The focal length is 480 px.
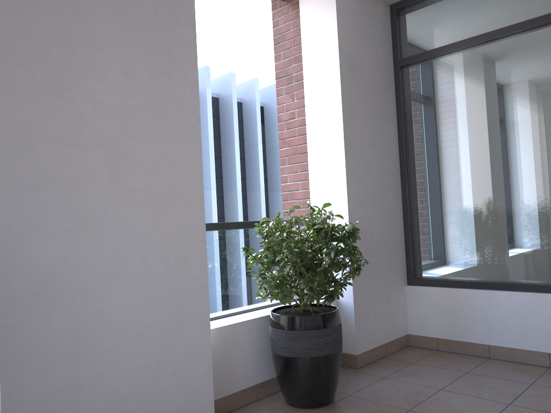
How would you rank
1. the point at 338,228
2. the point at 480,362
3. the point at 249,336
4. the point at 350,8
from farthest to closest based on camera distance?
the point at 350,8
the point at 480,362
the point at 249,336
the point at 338,228

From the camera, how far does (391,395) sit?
2890 mm

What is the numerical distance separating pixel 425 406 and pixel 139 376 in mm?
1594

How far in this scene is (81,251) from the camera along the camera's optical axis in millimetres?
2050

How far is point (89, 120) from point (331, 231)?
1421 mm

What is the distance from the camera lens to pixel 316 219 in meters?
2.88

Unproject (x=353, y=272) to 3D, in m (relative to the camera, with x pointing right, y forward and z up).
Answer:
(0.44, 2.70, -0.37)

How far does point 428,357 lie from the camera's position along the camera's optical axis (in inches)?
142

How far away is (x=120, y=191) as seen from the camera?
2197 millimetres

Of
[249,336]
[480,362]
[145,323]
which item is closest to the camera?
[145,323]

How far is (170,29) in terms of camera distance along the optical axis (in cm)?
245

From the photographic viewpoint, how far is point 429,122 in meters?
3.89

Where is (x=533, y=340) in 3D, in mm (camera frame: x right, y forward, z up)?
(1790, 3311, -931)

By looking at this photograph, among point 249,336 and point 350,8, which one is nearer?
point 249,336

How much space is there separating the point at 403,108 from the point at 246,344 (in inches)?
94.2

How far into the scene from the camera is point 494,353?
3.49m

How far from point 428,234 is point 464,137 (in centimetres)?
82

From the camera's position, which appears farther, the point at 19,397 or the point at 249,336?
the point at 249,336

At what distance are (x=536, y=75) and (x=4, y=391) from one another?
142 inches

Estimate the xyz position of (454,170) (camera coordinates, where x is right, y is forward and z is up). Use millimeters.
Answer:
(1406, 3751, 285)

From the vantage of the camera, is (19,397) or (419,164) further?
(419,164)

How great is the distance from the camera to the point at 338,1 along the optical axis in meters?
3.55

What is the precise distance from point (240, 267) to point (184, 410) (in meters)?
1.02
